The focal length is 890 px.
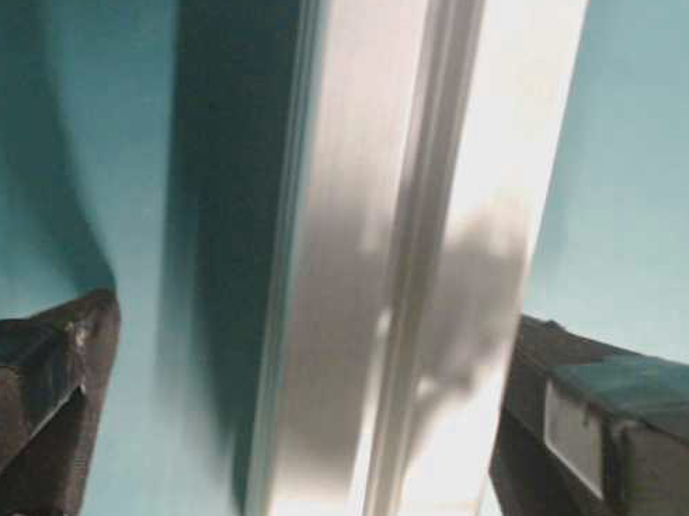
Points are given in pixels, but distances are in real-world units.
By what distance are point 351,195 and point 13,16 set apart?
0.070 metres

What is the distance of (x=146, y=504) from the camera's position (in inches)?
6.77

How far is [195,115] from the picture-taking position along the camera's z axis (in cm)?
14.9

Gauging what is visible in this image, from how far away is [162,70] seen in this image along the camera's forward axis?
0.146 meters

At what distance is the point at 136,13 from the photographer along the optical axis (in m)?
0.143

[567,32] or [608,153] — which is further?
[608,153]

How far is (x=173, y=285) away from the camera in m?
0.158

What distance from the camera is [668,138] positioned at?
159mm

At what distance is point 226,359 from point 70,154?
46mm

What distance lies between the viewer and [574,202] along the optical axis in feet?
0.528

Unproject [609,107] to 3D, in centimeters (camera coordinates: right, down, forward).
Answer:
(4.6, -2.6, 15.6)

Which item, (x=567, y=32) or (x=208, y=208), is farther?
(x=208, y=208)

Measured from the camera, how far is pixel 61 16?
0.142 meters

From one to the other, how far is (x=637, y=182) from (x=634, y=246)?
0.46 inches

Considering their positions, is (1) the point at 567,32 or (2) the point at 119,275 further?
(2) the point at 119,275

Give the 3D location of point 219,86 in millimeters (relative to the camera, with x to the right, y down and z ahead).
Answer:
(-21, -29, 148)

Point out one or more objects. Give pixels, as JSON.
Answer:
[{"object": "rail", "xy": [392, 292]}]

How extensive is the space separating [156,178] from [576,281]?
7.8 cm
